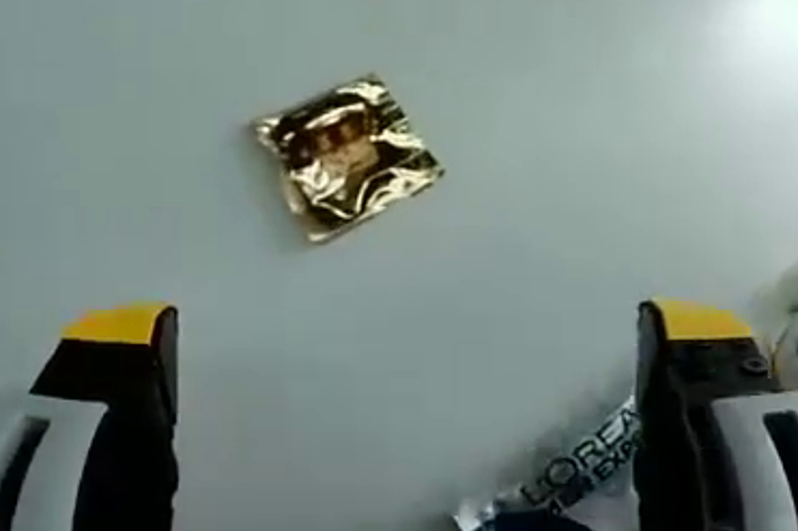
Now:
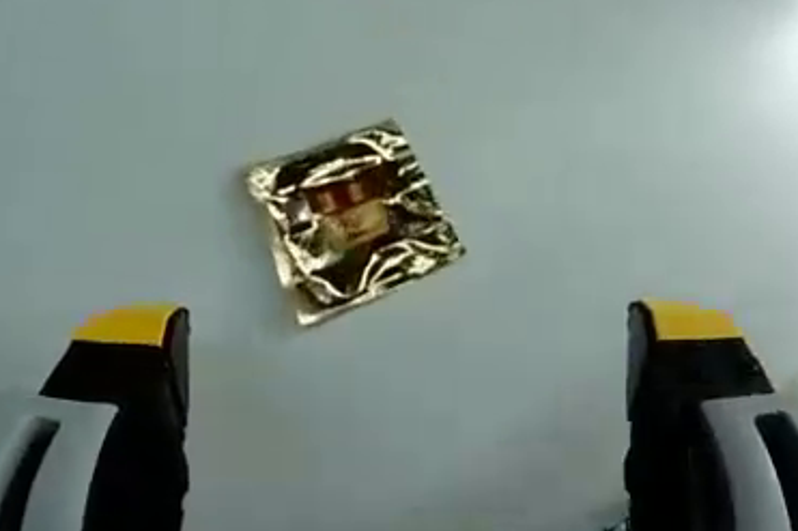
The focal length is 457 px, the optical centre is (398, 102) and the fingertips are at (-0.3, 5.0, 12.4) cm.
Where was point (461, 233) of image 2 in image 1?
[440, 159]
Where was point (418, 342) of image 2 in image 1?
[414, 253]
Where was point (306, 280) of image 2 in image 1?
[312, 206]
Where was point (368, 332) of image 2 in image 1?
[369, 250]
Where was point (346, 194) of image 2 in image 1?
[339, 133]
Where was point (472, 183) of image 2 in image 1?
[451, 131]
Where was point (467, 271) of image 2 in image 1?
[449, 191]
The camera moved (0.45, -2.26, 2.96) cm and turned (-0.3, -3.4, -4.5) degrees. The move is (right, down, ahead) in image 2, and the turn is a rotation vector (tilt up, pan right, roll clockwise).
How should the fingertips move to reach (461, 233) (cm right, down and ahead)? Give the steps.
In image 1: (440, 159)
Lens distortion: small
Corrected for the turn = (440, 159) rotated by (0.3, 3.4, 4.5) degrees = (463, 161)
Parallax in y = 161 - 233 = -72 px
Pixels from centre = 161 - 102 = 59 px
Depth = (focal length · move down - pixels from centre · move ahead) / parallax = (457 · (-2.26) - 59 · 2.96) / (-72) = (-1032.82 - 174.64) / (-72) = -1207.46 / (-72) = 16.8 cm
Right of the camera ≈ 2.4 cm
Down from the camera ≈ 4.9 cm
Offset = (right, down, depth) - fingertips = (2.4, 4.9, 16.8) - (-0.3, 5.0, 12.4) = (2.7, -0.1, 4.4) cm
Would closing now pinch that exact spot? no
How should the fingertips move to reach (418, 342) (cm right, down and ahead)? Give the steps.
In image 1: (414, 253)
Lens distortion: too large to triangulate
Depth ≈ 13.7 cm
Right of the camera ≈ 0.6 cm
Down from the camera ≈ 8.0 cm
Offset = (right, down, depth) - fingertips = (0.6, 8.0, 13.7) - (-0.3, 5.0, 12.4) = (0.9, 3.0, 1.3) cm
Would closing now pinch that exact spot? no
